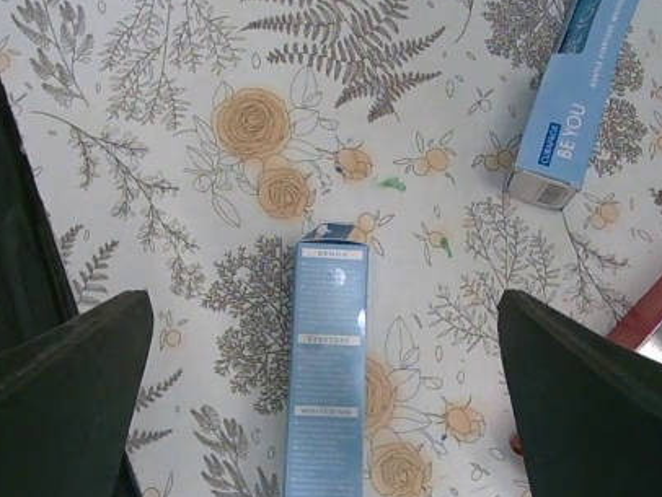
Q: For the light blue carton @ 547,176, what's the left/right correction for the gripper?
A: 0.103 m to the right
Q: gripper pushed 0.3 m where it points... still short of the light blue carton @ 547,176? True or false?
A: false
